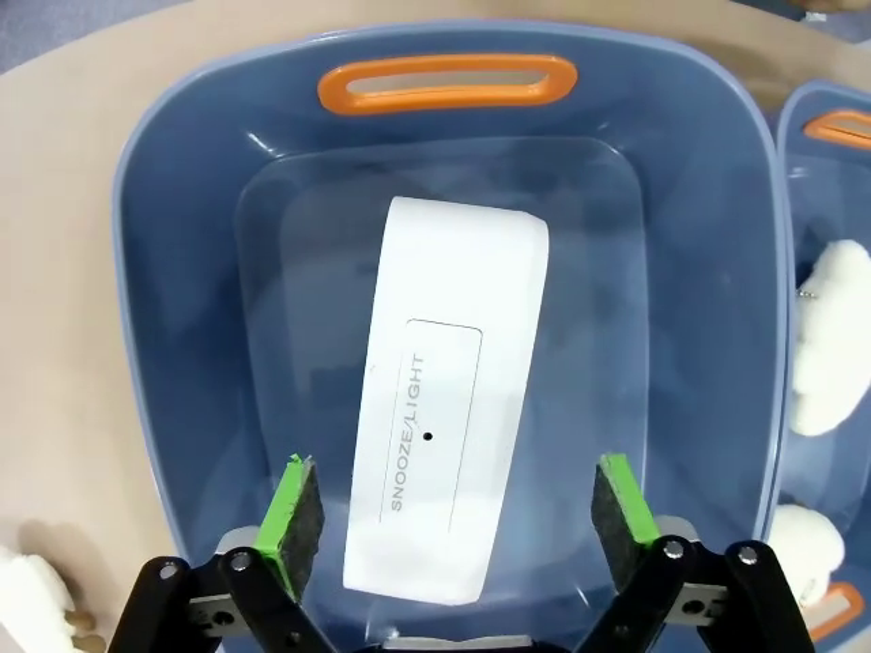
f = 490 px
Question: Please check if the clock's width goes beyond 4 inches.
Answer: no

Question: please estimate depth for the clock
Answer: It's roughly 5.6 inches from the lens.

